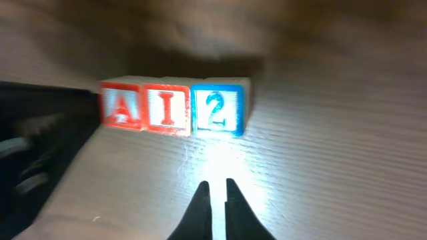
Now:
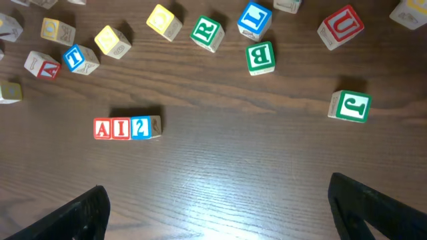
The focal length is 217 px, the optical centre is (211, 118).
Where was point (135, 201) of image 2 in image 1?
hidden
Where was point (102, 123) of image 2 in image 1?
[121, 93]
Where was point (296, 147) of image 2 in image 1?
out of view
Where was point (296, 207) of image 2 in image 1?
out of view
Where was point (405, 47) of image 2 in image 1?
out of view
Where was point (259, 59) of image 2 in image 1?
out of view
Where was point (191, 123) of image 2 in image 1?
[324, 98]
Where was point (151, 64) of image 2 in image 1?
out of view
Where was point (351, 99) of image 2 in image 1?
out of view
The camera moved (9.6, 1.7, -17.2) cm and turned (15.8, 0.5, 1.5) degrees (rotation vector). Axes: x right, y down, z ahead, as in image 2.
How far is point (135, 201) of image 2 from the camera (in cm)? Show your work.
Match in image 1: hidden, so can't triangulate
Depth ≈ 32.7 cm
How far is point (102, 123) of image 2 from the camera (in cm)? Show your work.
Match in image 1: (121, 93)
Lens distortion: small
With the camera's turn undone = (121, 93) rotated by (-15.8, -0.5, -1.5) degrees = (118, 156)
Shift in y = 156 - 123 = 33 px
Pixels from centre = 156 - 118 = 38 px
Depth = (focal length * move down - pixels from centre * move ahead) / shift = (217 * 1.7 - 38 * (-17.2)) / 33 = (368.9 - (-653.6)) / 33 = 1022.5 / 33 = 31.0 cm
